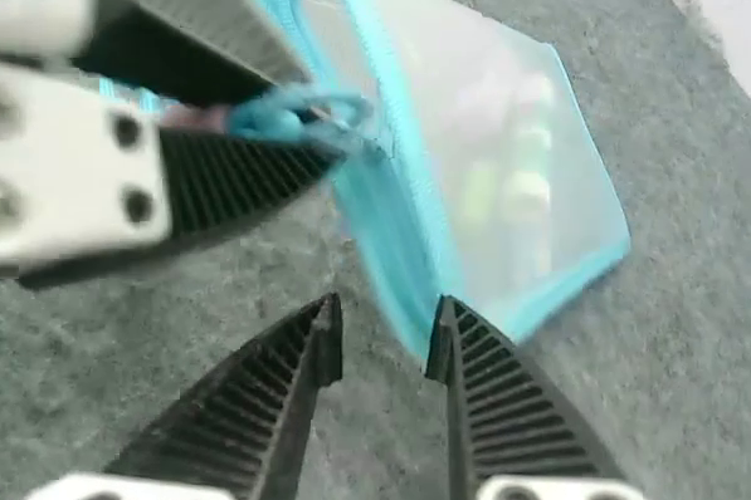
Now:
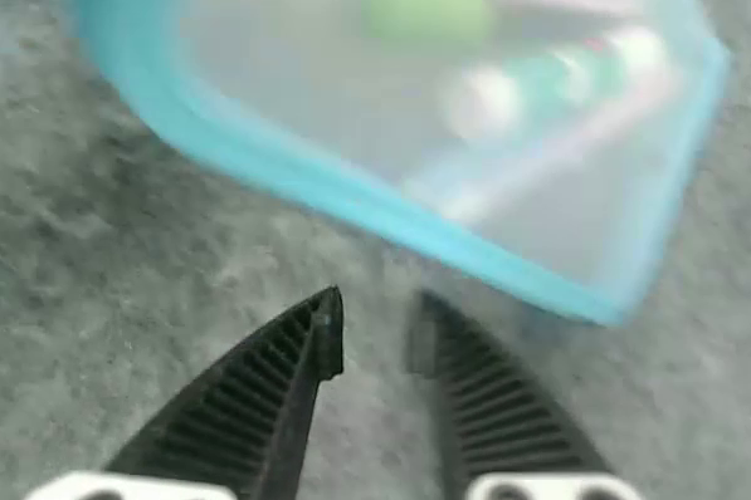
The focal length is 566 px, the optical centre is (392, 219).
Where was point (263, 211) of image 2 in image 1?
[253, 333]
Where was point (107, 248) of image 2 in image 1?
[111, 363]
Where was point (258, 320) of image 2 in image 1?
hidden
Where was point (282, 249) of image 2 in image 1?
hidden
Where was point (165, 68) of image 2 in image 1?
hidden
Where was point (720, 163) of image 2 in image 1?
[636, 301]
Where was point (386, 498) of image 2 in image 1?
out of view
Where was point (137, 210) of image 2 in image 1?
[142, 329]
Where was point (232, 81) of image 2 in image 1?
hidden
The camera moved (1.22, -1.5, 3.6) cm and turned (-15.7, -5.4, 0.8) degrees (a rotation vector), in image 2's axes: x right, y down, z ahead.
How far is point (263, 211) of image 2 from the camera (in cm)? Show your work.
Same point in image 1: (253, 333)
Lens distortion: small
With the camera's turn undone = (253, 333) rotated by (15.7, 5.4, -0.8) degrees = (311, 177)
Shift in x = 311 - 263 = 48 px
Pixels from centre = 311 - 392 = -81 px
Depth = (focal length * move right - pixels from centre * move ahead) / shift = (566 * 1.22 - (-81) * 3.6) / 48 = (690.52 - (-291.6)) / 48 = 982.12 / 48 = 20.5 cm
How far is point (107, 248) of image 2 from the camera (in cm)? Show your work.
Same point in image 1: (111, 363)
Lens distortion: small
With the camera's turn undone = (111, 363) rotated by (15.7, 5.4, -0.8) degrees = (183, 206)
Shift in x = 183 - 107 = 76 px
Pixels from centre = 183 - 392 = -209 px
Depth = (focal length * move right - pixels from centre * move ahead) / shift = (566 * 1.22 - (-209) * 3.6) / 76 = (690.52 - (-752.4)) / 76 = 1442.92 / 76 = 19.0 cm
